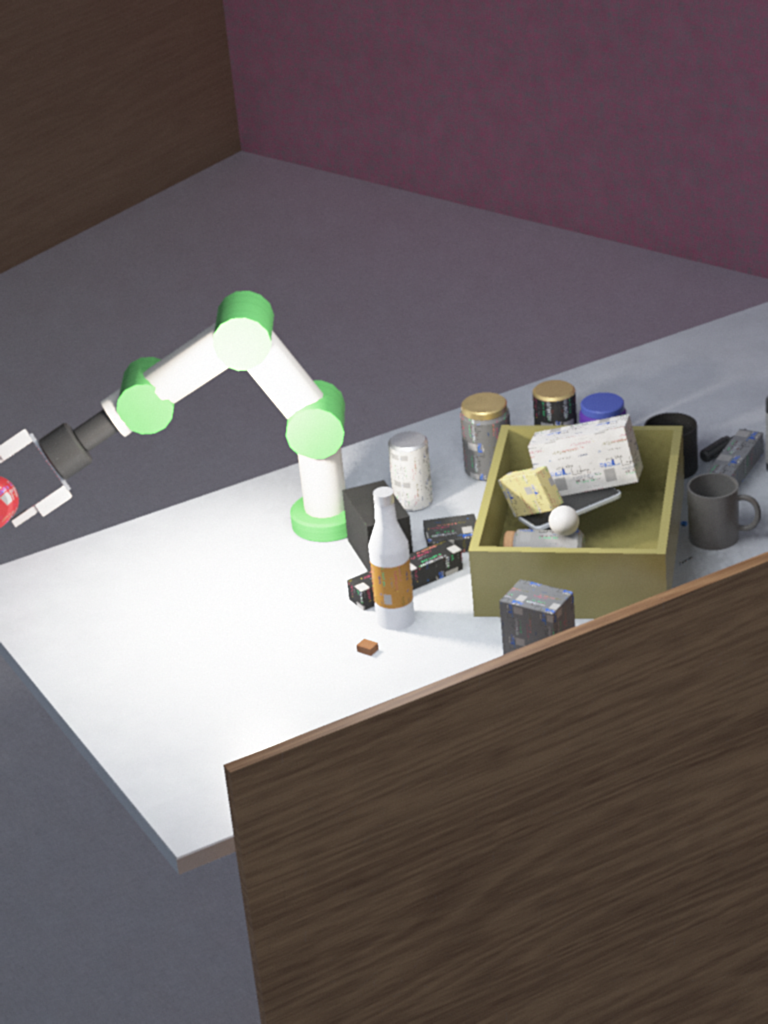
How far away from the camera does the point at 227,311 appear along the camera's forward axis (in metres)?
3.89

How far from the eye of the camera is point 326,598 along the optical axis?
3.90 meters

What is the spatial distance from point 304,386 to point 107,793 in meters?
1.45

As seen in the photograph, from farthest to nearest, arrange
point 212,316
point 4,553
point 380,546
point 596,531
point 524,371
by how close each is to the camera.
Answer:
1. point 212,316
2. point 524,371
3. point 4,553
4. point 596,531
5. point 380,546

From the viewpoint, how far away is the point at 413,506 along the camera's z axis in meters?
4.10

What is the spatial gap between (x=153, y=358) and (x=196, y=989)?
1.22 meters

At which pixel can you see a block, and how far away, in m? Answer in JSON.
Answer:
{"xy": [367, 647], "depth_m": 3.742}

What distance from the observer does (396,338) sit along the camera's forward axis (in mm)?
6785

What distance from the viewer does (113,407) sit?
13.260 ft

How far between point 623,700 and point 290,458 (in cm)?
305.7

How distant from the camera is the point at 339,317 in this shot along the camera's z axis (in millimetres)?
6931

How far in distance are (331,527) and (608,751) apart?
88.6 cm

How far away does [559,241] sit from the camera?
724.8 cm

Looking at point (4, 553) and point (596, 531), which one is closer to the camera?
point (596, 531)

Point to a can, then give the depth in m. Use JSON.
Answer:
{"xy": [410, 470], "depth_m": 4.065}

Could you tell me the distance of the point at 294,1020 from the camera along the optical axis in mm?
3207

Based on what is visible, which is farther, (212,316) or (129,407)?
(212,316)

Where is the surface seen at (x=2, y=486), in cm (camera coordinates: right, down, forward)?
(-62.3, -4.2, 401.4)

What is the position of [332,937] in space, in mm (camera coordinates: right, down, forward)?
(-67, 551, 3180)
